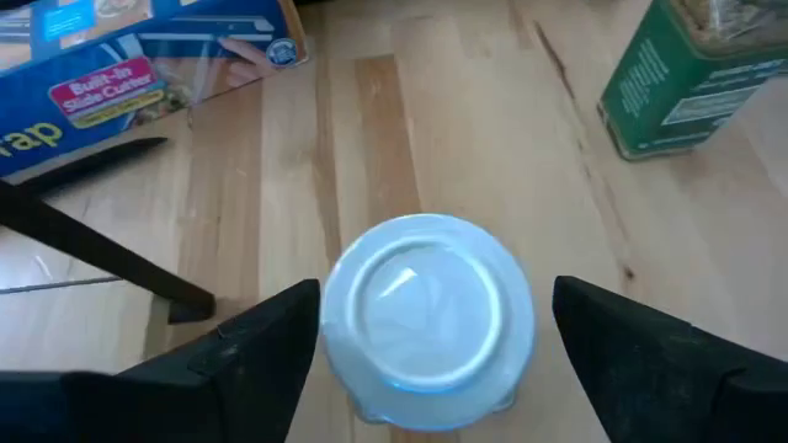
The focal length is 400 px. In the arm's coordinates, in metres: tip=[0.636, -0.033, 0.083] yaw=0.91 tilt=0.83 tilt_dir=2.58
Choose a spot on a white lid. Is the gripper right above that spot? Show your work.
White lid: pixel (429, 313)
Spot straight below the gripper: (433, 294)
Error right in the image: about 0.000 m
Error up in the image: about -0.011 m
Image right, in the arm's axes = (cos(yaw), sin(yaw)) = (cos(0.91), sin(0.91)) = (0.614, 0.790)
Image up, in the arm's axes = (-sin(yaw), cos(yaw)) = (-0.790, 0.614)
Move = error right * image right + error up * image up = 0.000 * (0.614, 0.790) + (-0.011) * (-0.790, 0.614) = (0.009, -0.007) m
New position = tip + move = (0.636, -0.033) + (0.009, -0.007) = (0.645, -0.040) m
Length of the move = sqrt(0.009^2 + (-0.007)^2) = 0.011 m
Lined up (within 0.02 m)? 0.011 < 0.02, so yes
